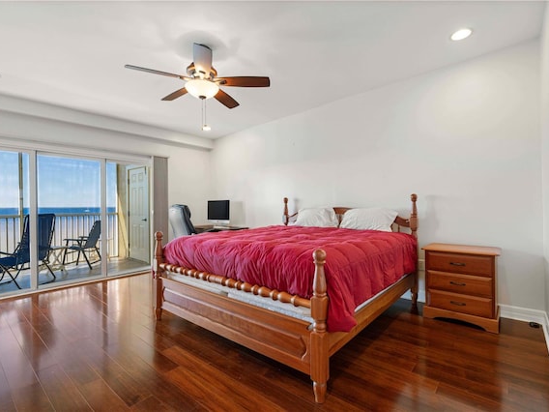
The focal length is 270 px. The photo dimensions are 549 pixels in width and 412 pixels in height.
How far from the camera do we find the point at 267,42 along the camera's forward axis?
95.4 inches

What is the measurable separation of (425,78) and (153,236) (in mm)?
4894

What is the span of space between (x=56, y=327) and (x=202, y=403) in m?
1.95

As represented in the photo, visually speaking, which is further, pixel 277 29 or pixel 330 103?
pixel 330 103

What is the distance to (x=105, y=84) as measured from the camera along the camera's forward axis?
126 inches

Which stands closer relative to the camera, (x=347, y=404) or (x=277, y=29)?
(x=347, y=404)

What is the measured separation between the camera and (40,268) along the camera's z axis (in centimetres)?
393

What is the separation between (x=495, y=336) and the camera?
2.23 m

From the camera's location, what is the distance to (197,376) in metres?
1.80

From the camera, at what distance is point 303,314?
166 centimetres

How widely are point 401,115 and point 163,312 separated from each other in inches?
140

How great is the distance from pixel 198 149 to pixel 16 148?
111 inches

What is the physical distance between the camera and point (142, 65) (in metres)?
2.78

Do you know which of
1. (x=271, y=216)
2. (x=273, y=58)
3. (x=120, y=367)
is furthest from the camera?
(x=271, y=216)

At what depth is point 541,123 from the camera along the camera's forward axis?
92.4 inches

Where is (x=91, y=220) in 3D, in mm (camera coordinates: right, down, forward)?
(-2996, 247, 4464)

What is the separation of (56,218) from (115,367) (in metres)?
3.27

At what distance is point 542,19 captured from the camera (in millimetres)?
2162

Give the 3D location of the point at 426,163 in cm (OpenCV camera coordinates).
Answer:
(174, -48, 302)

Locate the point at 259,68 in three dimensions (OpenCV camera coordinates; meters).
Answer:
(-0.16, -1.47, 2.87)

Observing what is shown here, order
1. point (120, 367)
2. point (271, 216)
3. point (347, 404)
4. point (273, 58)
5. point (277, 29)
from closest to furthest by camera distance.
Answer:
point (347, 404) → point (120, 367) → point (277, 29) → point (273, 58) → point (271, 216)

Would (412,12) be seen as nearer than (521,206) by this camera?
Yes

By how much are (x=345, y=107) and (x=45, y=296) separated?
470 cm
